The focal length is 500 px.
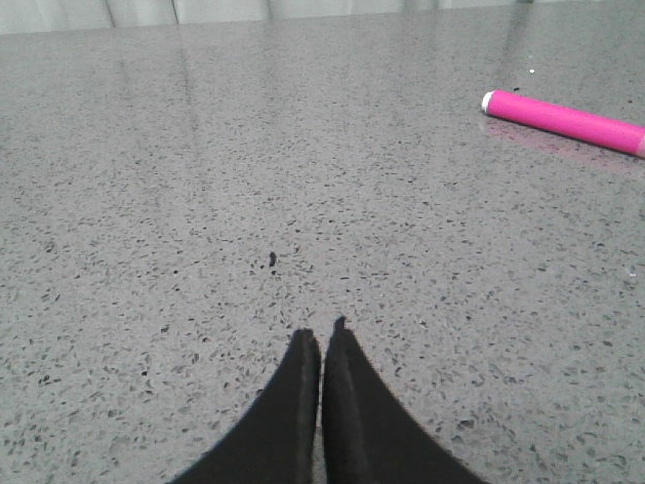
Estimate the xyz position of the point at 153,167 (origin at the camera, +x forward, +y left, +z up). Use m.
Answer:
(0.295, 0.099, 0.044)

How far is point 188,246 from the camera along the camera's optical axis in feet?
0.761

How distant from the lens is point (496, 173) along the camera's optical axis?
0.273 metres

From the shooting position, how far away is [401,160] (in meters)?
0.289

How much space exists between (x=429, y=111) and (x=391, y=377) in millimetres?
227

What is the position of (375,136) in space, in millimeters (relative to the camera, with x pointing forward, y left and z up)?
(316, -34, 66)

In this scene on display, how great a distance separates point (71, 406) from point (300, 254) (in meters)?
0.103

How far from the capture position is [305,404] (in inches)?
3.26

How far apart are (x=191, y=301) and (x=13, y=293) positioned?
0.248 ft

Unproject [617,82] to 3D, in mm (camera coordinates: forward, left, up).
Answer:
(373, -218, 118)

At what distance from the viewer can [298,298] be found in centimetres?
20.1

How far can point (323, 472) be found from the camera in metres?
0.145

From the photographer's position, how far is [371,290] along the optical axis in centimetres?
20.3

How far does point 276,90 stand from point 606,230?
10.03 inches

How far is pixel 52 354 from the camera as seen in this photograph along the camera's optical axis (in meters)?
0.185

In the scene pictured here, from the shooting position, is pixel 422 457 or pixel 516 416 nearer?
pixel 422 457

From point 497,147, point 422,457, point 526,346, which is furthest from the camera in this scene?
point 497,147

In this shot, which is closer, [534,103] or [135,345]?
[135,345]

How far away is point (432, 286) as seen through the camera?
0.204m

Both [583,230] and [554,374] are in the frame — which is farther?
[583,230]

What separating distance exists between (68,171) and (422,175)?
204 mm

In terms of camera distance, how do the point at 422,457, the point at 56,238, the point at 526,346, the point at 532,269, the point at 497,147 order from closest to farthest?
the point at 422,457 < the point at 526,346 < the point at 532,269 < the point at 56,238 < the point at 497,147

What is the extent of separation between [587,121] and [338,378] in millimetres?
266
